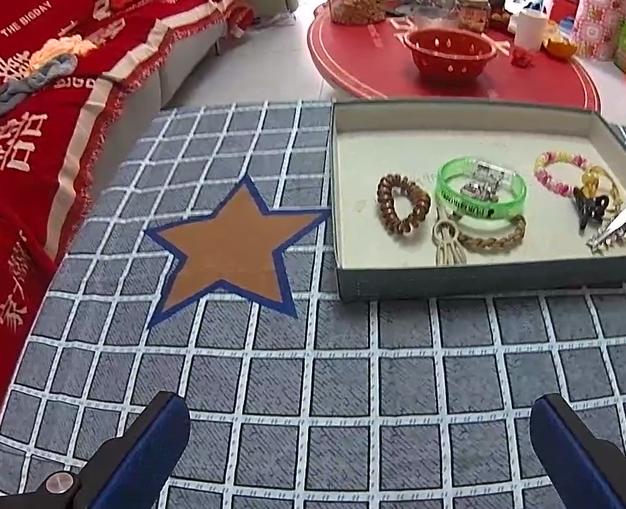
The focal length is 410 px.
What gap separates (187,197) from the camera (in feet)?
1.182

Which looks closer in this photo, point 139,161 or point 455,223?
point 455,223

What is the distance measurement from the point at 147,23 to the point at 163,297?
1.389 meters

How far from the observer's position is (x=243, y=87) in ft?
5.726

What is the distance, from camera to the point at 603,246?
27.1 cm

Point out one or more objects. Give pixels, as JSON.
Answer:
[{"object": "braided tan bracelet", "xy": [492, 242]}, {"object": "brown coiled hair tie", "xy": [402, 203]}, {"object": "green bangle", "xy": [482, 188]}]

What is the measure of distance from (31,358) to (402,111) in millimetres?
397

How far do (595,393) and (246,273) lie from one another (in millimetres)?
250

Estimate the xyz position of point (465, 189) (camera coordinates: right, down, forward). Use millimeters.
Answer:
(122, -54, 314)

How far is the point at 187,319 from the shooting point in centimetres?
27.2

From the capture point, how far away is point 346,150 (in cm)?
37.7

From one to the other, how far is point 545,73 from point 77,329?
963 millimetres

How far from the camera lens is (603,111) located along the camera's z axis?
1453 millimetres

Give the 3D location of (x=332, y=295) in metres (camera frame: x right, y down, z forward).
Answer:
(0.013, 0.027, 0.272)

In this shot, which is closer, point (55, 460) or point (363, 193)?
point (55, 460)

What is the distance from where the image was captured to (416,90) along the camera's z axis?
697 mm

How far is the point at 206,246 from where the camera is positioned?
1.035ft
